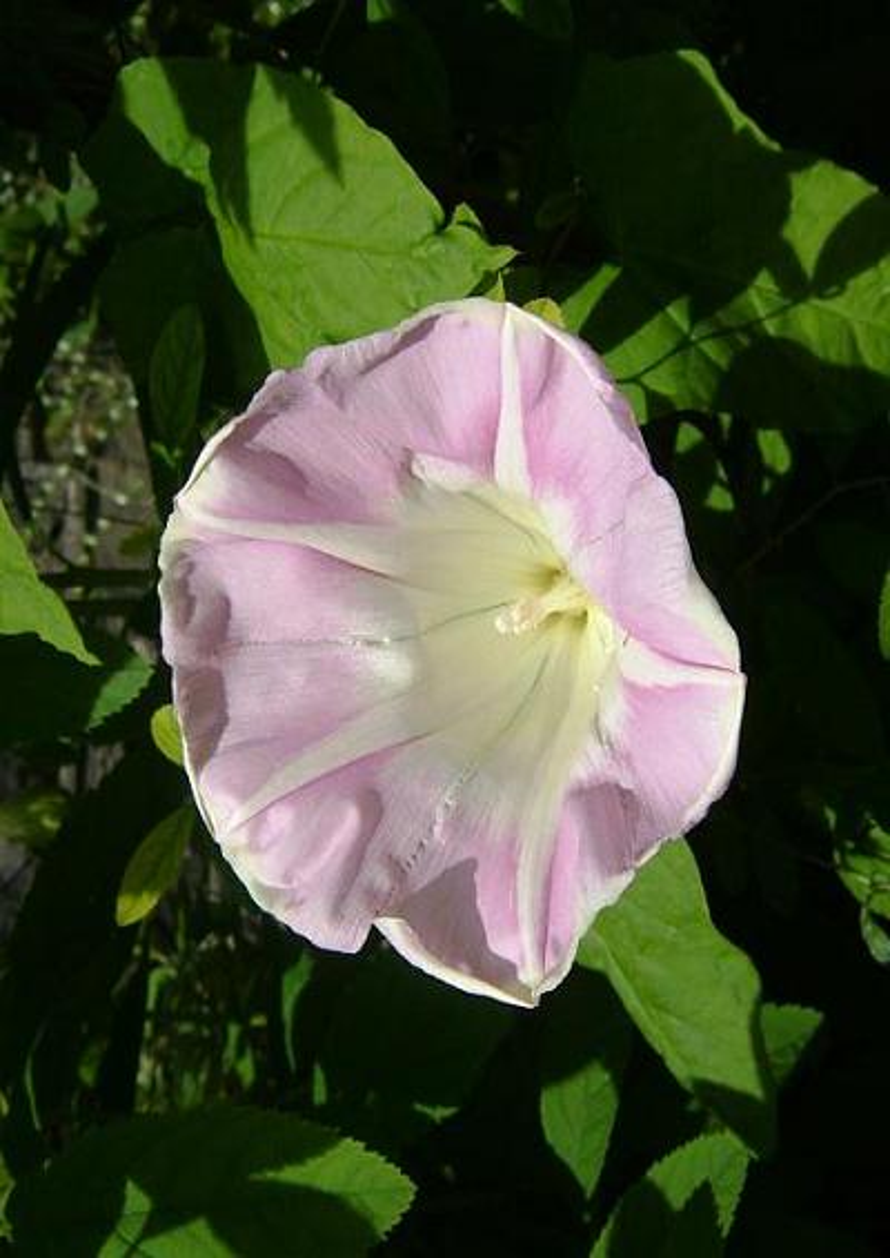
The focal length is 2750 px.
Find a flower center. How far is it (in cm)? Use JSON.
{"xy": [546, 604], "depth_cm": 26.4}
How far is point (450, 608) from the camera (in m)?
0.276
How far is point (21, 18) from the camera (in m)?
0.290
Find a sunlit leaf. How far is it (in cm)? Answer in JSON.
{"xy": [292, 199], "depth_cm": 25.8}
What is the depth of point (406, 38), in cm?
27.8
